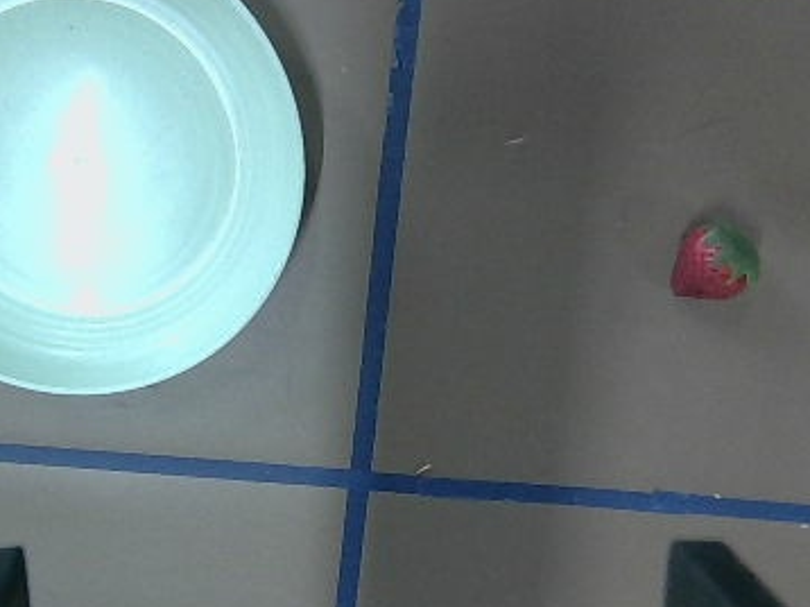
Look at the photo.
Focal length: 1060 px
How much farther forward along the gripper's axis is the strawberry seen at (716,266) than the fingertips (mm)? 276 mm
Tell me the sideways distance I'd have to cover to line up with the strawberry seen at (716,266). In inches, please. right 6.4 in
